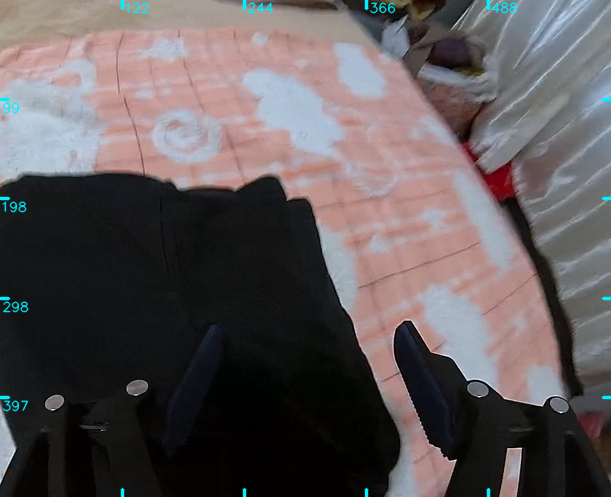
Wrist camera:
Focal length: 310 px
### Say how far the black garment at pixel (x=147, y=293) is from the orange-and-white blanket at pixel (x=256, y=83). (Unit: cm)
roughly 26.2 centimetres

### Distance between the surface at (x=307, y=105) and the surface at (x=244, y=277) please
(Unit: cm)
roughly 22.8 centimetres

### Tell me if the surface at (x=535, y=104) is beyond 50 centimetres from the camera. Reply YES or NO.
YES

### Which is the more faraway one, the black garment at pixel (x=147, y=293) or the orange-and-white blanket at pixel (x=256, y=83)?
the orange-and-white blanket

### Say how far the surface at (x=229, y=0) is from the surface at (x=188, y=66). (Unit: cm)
roughly 26.4 centimetres

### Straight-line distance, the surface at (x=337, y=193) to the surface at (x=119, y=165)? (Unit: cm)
roughly 19.2 centimetres

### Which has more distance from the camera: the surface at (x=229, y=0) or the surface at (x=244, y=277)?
the surface at (x=229, y=0)

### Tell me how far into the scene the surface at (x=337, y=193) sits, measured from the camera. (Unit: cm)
roughly 27.5 centimetres

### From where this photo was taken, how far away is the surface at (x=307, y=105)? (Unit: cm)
roughly 32.2 centimetres

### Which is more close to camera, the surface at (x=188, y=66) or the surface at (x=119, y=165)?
the surface at (x=119, y=165)

